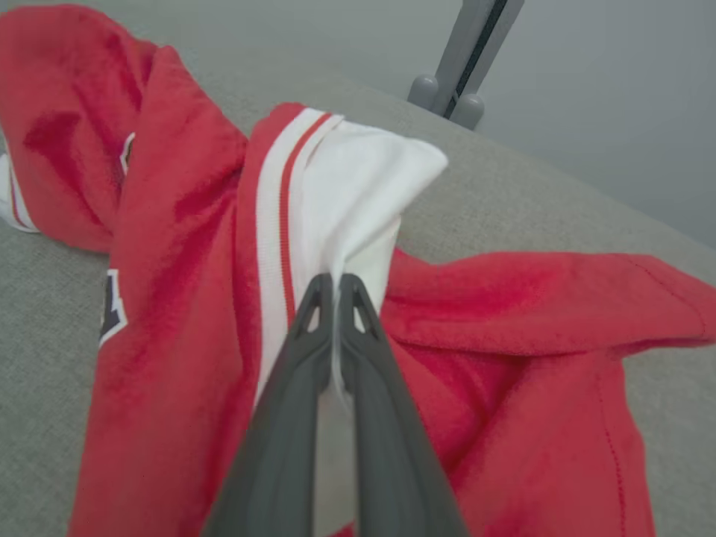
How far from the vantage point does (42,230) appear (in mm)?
143

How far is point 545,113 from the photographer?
49.3cm

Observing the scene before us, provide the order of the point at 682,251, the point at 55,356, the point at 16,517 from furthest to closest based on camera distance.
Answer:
the point at 682,251 → the point at 55,356 → the point at 16,517

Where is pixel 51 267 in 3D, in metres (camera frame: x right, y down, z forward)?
(-0.134, 0.000, 0.150)

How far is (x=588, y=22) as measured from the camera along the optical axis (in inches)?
15.84

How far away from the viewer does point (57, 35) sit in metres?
0.138

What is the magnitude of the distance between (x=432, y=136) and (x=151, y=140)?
0.203 metres

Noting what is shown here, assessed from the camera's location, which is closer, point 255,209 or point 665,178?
point 255,209

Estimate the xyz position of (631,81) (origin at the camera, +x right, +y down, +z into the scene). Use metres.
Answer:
(0.317, -0.217, 0.424)

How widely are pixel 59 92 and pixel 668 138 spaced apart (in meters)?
0.594

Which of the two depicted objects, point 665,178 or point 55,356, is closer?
point 55,356

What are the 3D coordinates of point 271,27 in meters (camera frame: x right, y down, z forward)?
(-0.134, -0.375, 0.550)

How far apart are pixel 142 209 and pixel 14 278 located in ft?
0.243

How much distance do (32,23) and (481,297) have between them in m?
0.214

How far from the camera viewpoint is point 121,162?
0.142m

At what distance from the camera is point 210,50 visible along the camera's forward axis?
0.896 ft

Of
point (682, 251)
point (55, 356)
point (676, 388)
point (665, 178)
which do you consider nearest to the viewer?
point (55, 356)

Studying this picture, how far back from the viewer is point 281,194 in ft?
0.431

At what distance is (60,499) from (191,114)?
0.146 meters

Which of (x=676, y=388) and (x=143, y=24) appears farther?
(x=143, y=24)

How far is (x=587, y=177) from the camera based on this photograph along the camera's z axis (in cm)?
52.5

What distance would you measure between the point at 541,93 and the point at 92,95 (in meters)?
0.508

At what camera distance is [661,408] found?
18.3 cm
